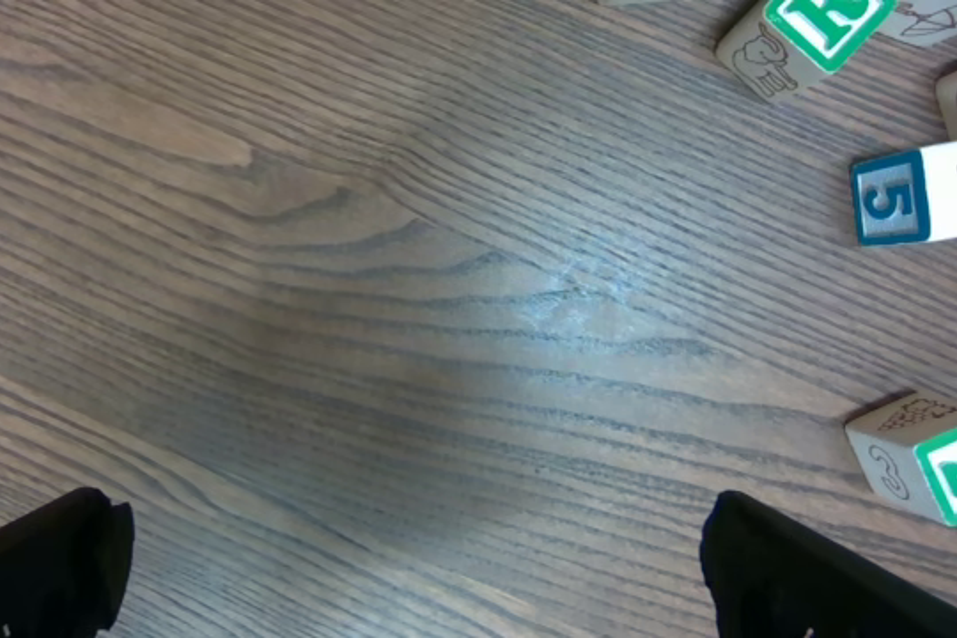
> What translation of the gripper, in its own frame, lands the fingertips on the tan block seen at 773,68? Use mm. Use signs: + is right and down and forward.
(128, -64, 139)
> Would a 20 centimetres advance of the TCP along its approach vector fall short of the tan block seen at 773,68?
No
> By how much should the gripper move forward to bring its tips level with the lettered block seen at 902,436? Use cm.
8.5
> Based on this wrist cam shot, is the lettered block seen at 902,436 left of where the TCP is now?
No
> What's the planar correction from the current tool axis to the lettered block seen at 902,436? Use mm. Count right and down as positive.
(171, 47)
